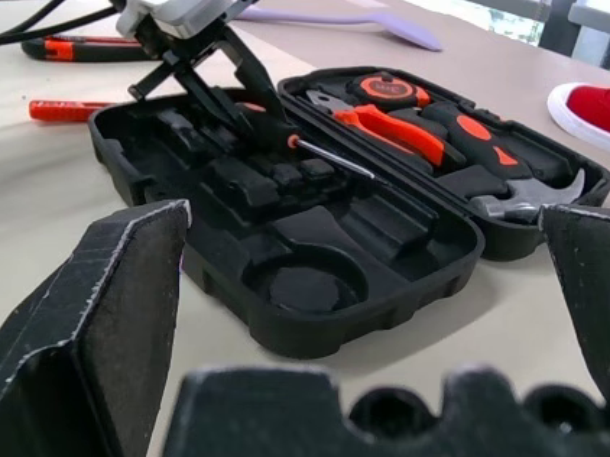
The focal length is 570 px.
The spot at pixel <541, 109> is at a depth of 57.9 cm.
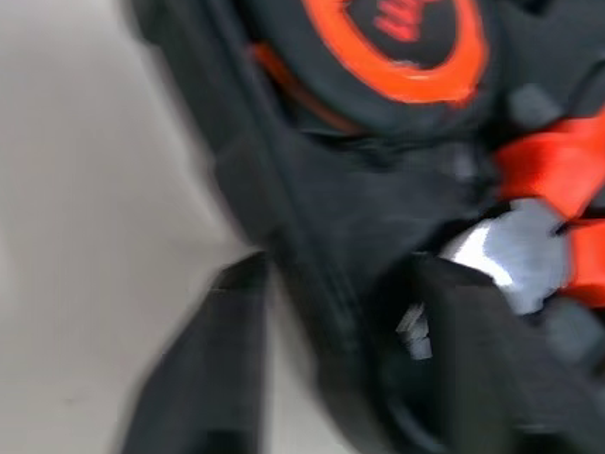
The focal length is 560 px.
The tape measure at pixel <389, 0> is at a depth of 10.0 cm.
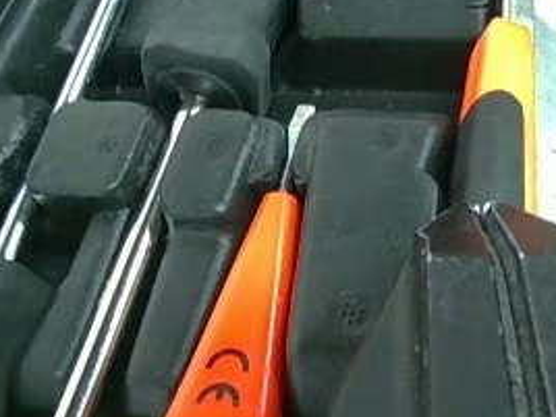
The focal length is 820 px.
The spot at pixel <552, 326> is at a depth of 6.6 cm.
